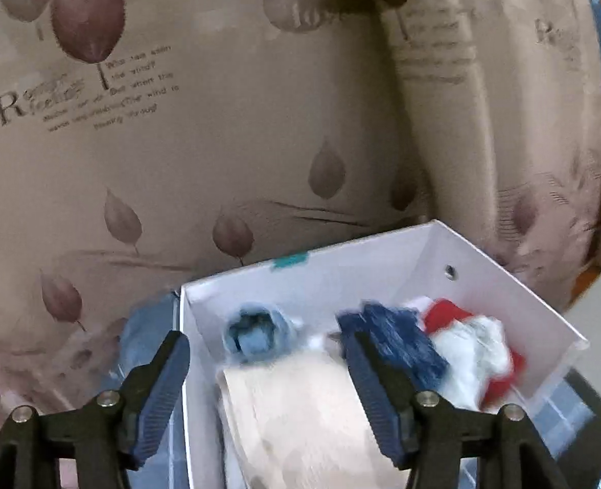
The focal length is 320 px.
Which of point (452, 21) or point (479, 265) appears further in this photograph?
point (479, 265)

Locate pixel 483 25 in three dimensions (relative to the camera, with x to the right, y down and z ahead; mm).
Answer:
(253, -287, 287)

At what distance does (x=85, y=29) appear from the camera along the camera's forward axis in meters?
0.22

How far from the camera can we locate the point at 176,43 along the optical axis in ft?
0.89

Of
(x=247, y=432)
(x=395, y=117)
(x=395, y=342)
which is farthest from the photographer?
(x=395, y=117)

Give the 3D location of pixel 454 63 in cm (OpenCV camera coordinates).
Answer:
(14.4, -16.3, 22.6)

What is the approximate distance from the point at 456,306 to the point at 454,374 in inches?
4.95

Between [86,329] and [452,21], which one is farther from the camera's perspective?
[86,329]

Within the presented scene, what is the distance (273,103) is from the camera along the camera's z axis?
34.0 cm

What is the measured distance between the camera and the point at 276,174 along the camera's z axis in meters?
0.40

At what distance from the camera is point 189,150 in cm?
35.3

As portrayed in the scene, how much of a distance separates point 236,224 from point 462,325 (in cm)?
32.1

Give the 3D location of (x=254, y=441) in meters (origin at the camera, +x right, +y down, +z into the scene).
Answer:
(-0.026, 0.125, 0.170)

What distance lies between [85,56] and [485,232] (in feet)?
1.66

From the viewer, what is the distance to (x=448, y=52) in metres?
0.22

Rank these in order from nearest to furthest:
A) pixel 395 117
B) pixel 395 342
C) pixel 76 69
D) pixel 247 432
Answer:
pixel 247 432, pixel 395 342, pixel 76 69, pixel 395 117

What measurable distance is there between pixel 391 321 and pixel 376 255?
0.12 metres

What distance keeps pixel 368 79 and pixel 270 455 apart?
0.39m

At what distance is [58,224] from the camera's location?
33.1 cm

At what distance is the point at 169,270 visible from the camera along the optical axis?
0.46m

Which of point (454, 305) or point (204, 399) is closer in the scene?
point (204, 399)

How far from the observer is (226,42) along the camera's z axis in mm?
283

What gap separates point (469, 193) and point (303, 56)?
0.785 feet
